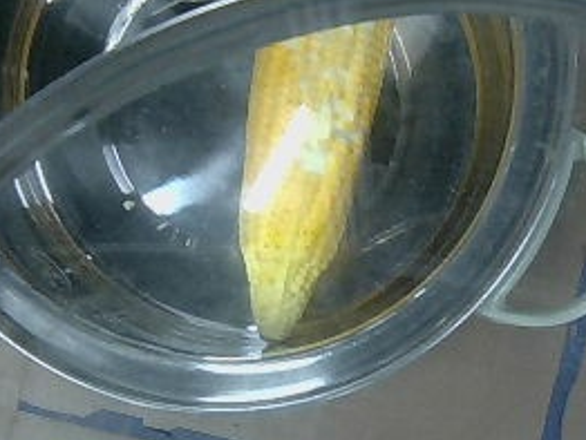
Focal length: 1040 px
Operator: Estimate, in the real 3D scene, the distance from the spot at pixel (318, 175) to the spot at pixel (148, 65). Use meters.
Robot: 0.203m
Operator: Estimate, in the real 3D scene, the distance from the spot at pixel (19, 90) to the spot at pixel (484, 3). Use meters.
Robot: 0.278m
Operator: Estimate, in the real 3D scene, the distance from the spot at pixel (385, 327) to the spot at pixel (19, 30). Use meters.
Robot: 0.189m
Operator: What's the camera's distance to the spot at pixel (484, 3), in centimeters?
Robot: 18.9cm
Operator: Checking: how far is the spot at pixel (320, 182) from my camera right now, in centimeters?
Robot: 39.0cm
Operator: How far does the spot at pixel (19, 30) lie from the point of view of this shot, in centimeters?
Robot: 42.5cm
